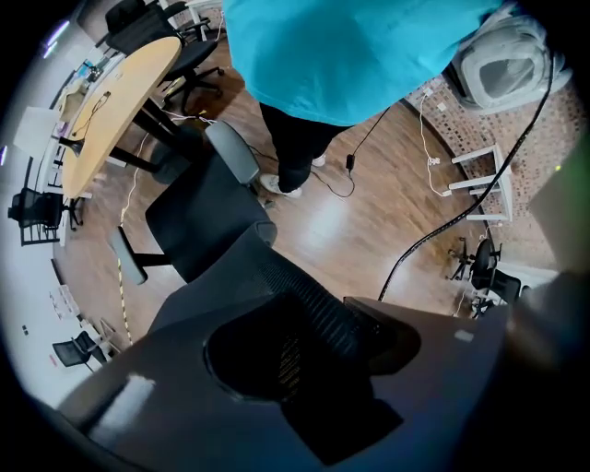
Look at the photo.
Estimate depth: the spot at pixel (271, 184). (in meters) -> About 0.799 meters
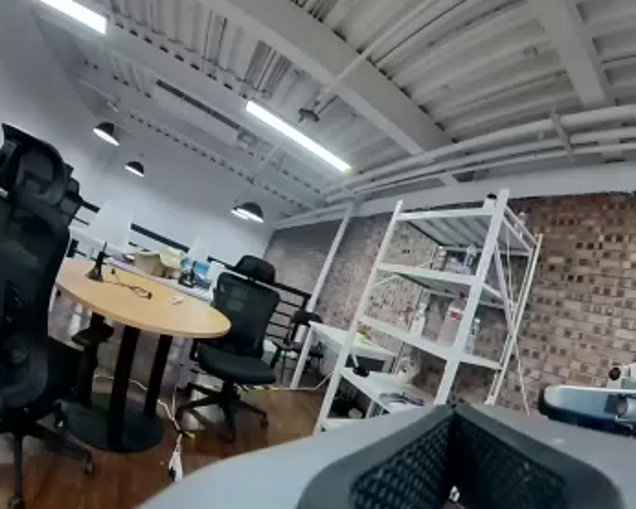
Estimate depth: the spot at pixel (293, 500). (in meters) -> About 0.053 meters
